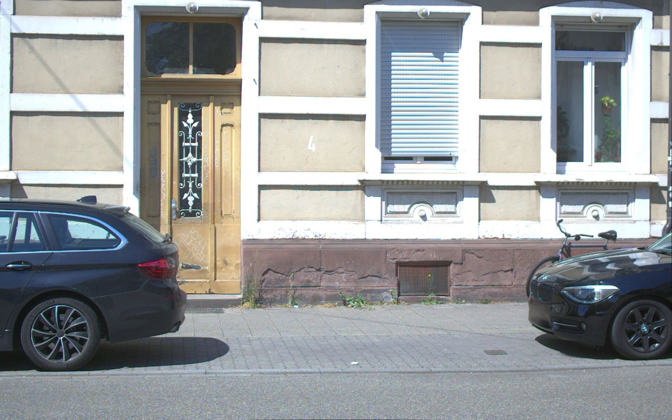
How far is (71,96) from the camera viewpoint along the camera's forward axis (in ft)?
49.5

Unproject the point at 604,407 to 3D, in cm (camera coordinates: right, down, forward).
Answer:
(195, 145, 864)

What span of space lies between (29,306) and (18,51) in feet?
18.3

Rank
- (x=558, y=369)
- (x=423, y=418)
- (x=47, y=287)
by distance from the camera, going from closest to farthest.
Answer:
(x=423, y=418) → (x=47, y=287) → (x=558, y=369)

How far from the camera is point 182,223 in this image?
15.5m

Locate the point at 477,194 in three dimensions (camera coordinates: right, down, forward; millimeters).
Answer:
(1892, -154, 15733)

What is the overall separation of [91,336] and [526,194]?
7.27 metres

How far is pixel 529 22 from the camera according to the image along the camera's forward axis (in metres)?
15.8

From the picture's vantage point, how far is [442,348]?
472 inches

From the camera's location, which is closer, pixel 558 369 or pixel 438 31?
pixel 558 369

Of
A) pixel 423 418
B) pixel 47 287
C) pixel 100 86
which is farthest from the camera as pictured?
pixel 100 86

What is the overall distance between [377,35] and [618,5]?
326 cm

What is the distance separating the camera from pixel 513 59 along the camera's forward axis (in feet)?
51.8

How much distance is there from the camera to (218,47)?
20.6 metres

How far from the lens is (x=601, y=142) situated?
16196 millimetres

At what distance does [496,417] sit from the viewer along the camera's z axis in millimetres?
8200

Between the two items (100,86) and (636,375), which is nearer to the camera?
(636,375)

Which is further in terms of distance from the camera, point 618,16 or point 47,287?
point 618,16

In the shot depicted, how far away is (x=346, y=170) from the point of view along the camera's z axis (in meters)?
15.5

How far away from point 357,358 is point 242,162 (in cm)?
498

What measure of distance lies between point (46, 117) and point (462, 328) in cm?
585

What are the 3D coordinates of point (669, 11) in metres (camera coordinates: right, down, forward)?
(4.49, -2.59, 16.03)

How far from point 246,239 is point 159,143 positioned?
167 centimetres
